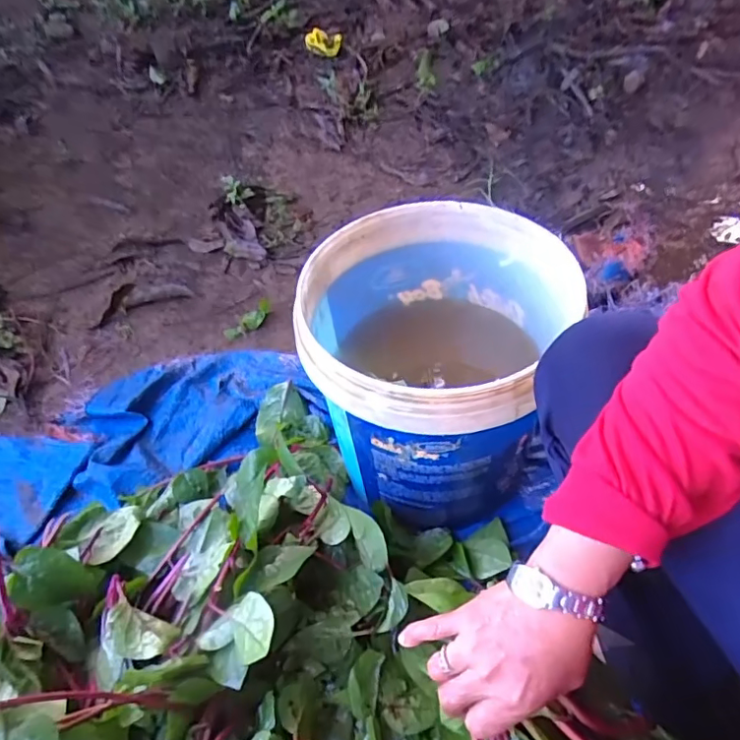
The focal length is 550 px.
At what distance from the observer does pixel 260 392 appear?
0.88 metres

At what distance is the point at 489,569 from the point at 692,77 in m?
1.31

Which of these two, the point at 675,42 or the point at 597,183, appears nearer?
the point at 597,183

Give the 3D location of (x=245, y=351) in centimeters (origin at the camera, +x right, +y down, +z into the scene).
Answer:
(-21.3, -3.0, 94.9)

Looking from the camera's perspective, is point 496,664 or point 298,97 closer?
point 496,664

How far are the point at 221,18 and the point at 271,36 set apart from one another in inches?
12.68

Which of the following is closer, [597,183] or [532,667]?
[532,667]

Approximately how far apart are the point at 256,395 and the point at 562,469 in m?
0.55

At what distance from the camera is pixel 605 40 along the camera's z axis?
1.60m

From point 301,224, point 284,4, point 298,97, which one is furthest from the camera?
point 284,4

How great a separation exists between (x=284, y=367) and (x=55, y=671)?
0.52 metres

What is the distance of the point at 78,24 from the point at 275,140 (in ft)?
3.04

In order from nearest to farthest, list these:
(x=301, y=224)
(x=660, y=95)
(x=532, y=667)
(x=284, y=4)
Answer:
(x=532, y=667), (x=301, y=224), (x=660, y=95), (x=284, y=4)

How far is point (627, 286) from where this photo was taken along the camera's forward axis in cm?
97.4

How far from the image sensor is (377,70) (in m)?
1.52

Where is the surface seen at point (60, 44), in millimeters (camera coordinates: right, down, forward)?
(-981, -1027, 1810)

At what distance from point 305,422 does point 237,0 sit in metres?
1.72

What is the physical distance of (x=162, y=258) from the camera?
1153 millimetres

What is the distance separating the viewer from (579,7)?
1.61 meters

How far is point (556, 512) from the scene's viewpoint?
36.3cm

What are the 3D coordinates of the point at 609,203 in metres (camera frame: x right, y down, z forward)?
(0.488, -0.337, 1.141)

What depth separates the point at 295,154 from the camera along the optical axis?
1.46m

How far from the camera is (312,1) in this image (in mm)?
1688
